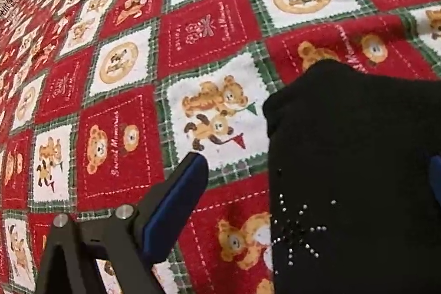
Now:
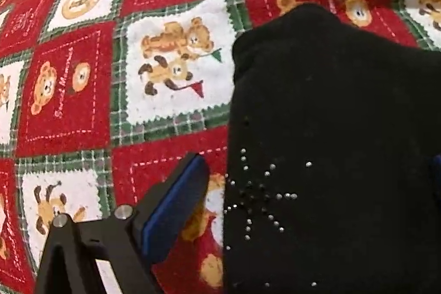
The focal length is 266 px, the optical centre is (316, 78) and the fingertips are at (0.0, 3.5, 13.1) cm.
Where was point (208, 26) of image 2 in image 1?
[240, 83]
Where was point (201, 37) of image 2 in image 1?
[235, 93]
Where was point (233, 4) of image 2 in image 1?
[259, 59]
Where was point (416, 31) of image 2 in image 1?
[430, 58]
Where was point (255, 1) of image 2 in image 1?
[279, 54]
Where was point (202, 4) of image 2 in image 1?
[231, 61]
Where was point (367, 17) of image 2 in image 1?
[383, 51]
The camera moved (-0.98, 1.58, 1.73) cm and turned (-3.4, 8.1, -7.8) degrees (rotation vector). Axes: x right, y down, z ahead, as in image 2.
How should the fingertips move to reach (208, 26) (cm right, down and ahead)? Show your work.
Match in image 1: (240, 83)
Lens distortion: too large to triangulate
Estimated depth ≈ 15.2 cm
Right of the camera ≈ -6.6 cm
Down from the camera ≈ -3.2 cm
From the fingertips = (right, down, depth) - fingertips = (-6.6, -3.2, 15.2) - (0.0, 3.5, 13.1) = (-6.6, -6.7, 2.1) cm
Would the fingertips close on that exact spot? no
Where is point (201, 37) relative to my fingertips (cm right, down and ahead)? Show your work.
Match in image 1: (235, 93)
Lens distortion: too large to triangulate
Estimated depth ≈ 14.9 cm
Right of the camera ≈ -6.9 cm
Down from the camera ≈ -2.5 cm
From the fingertips = (right, down, depth) - fingertips = (-6.9, -2.5, 14.9) - (0.0, 3.5, 13.1) = (-6.9, -6.0, 1.8) cm
Would the fingertips close on that exact spot? no
